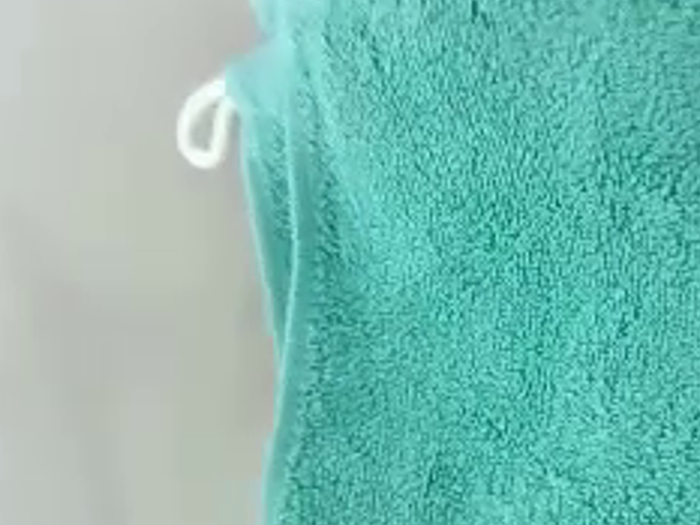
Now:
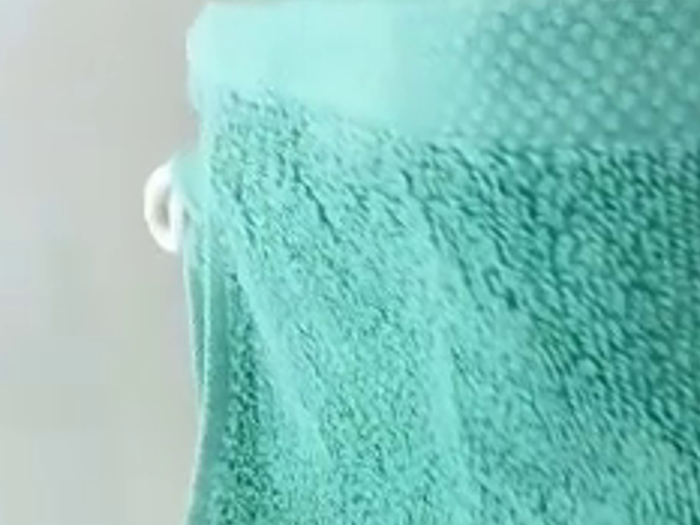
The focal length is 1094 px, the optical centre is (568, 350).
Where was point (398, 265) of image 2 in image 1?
[550, 25]
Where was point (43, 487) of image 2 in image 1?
[1, 518]
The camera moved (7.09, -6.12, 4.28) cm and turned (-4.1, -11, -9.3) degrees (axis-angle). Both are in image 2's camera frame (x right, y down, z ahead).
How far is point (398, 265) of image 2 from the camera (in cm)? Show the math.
In image 1: (550, 25)
Lens distortion: too large to triangulate
Depth ≈ 15.2 cm
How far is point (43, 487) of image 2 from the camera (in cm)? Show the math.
In image 1: (1, 518)
Lens distortion: too large to triangulate
Depth ≈ 50.8 cm
